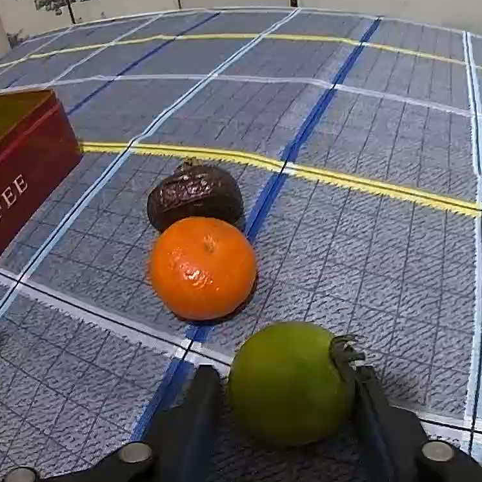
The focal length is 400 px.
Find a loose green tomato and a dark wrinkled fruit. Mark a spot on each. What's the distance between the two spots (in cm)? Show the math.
Loose green tomato: pixel (290, 383), depth ≈ 9.6 cm
Dark wrinkled fruit: pixel (195, 198), depth ≈ 14.5 cm
Offset across the image ≈ 6.6 cm
Depth offset = 14.5 - 9.6 = 4.9 cm
Distance = √(offset across the image² + depth offset²) = √(6.6² + 4.9²) = 8.2 cm
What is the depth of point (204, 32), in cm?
38.0
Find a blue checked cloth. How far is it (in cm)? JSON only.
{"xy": [416, 146], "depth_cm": 21.1}
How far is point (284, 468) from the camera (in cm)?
11.2
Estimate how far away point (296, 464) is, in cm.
11.2
